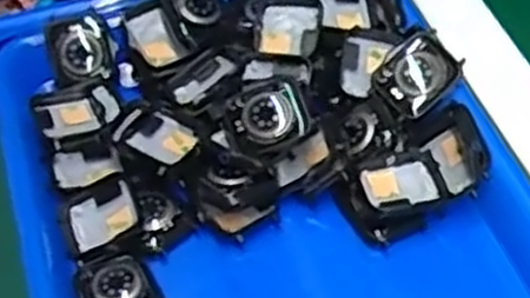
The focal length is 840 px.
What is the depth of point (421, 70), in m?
0.46
